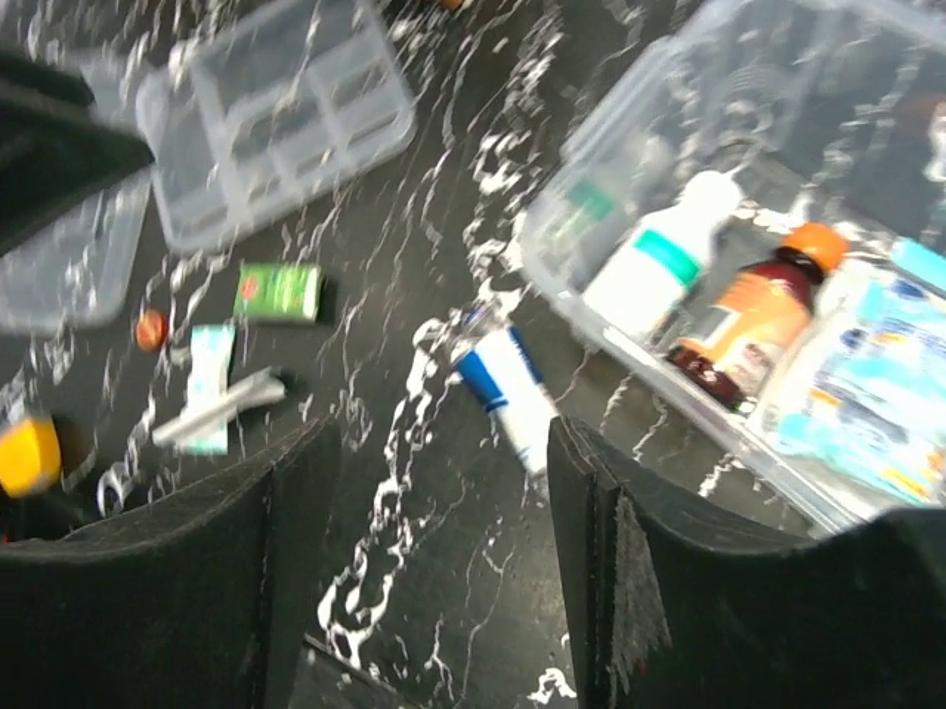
Query: Which way — right or left — should the gripper move to line up with the green box located at <274, 291>?
Result: Left
Query: With respect to the white bottle located at <652, 272>, what is the relative position of the brown orange-capped bottle located at <750, 325> along the camera's left/right, up/down and forward/back axes?
Result: 4.1 cm right, 2.8 cm down, 1.9 cm back
Query: Is 30 cm of forward travel too little to carry the fingertips to the point where they line up with the green box located at <274, 291>?
Result: No
